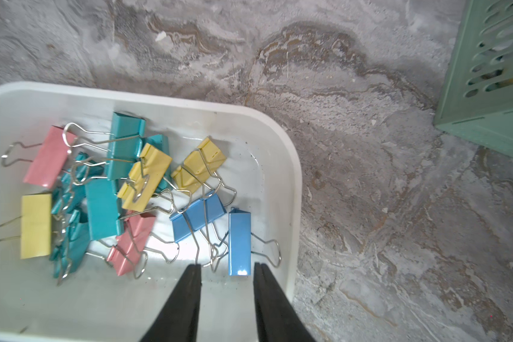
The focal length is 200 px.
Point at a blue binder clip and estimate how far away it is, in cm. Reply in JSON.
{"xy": [103, 203], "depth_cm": 18.0}
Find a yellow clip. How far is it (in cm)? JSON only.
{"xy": [155, 160], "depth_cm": 17.1}
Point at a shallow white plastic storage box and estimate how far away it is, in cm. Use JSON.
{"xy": [11, 303], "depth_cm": 15.5}
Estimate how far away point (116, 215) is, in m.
0.19
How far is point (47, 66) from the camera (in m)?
0.21
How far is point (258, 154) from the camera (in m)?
0.21
